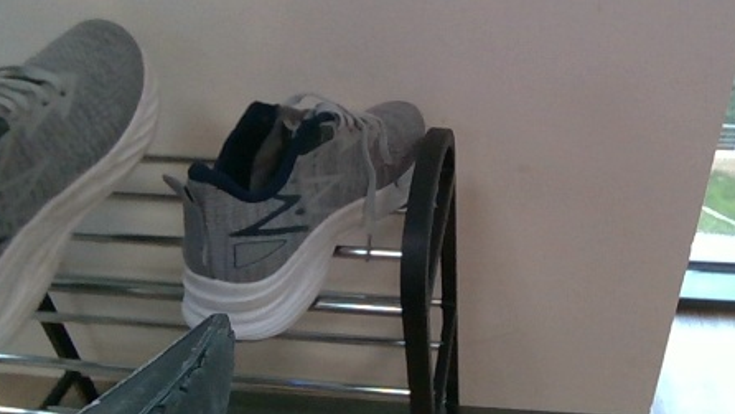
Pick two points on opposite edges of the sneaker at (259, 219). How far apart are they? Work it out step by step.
Real size ≈ 17.1 cm
Endpoints: (183, 304), (357, 112)
Apparent size = √((357 - 183)² + (304 - 112)²) = 259 px
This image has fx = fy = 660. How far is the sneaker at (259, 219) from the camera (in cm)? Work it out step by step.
Depth = focal length × real size / apparent size = 660 × 17.1 / 259 = 43.6 cm
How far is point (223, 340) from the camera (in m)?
0.095
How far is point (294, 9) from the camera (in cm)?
54.9
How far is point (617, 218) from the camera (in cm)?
63.4
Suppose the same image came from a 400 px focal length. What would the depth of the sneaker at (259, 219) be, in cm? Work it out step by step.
Depth = focal length × real size / apparent size = 400 × 17.1 / 259 = 26.4 cm
